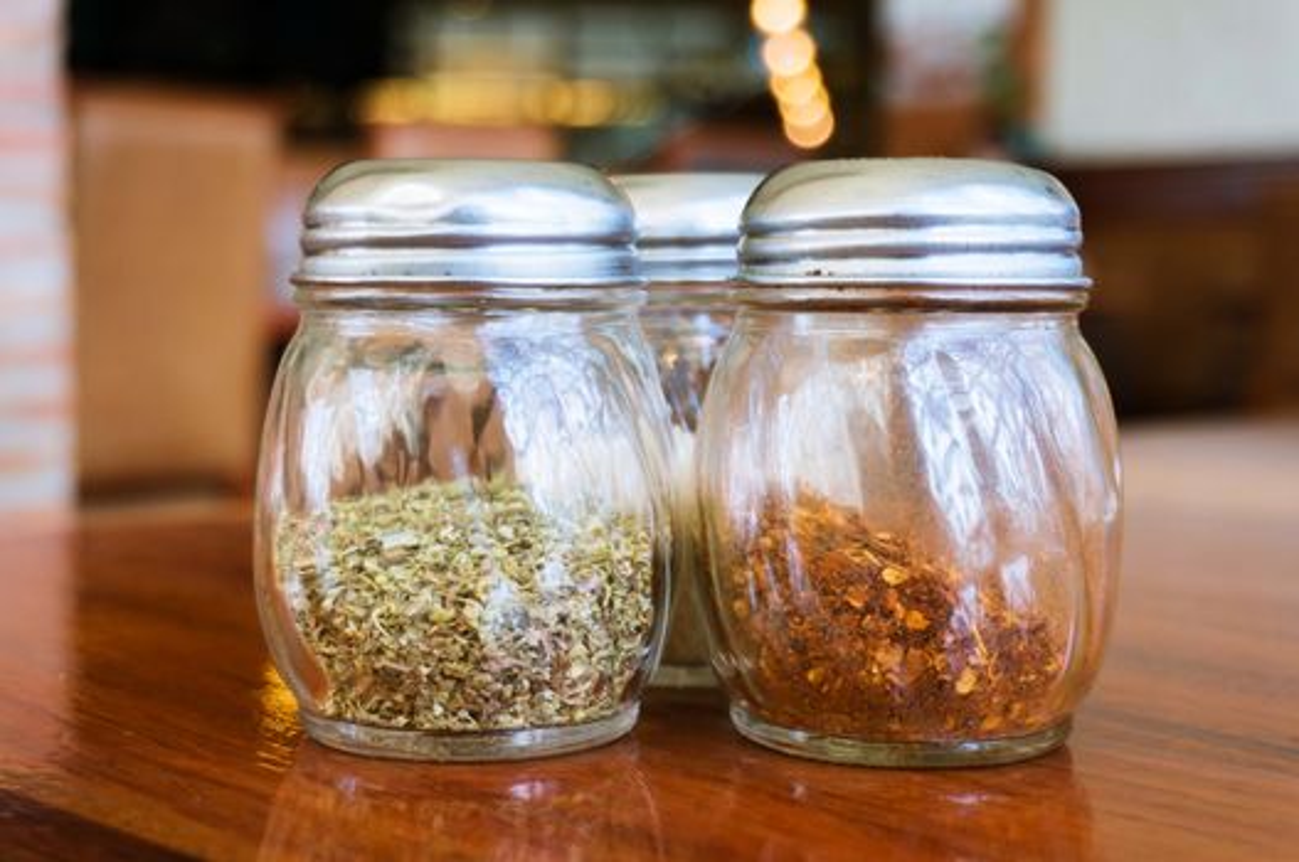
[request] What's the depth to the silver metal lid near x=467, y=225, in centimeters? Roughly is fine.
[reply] 53 cm
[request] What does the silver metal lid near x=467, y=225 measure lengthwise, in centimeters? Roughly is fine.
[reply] 6 cm
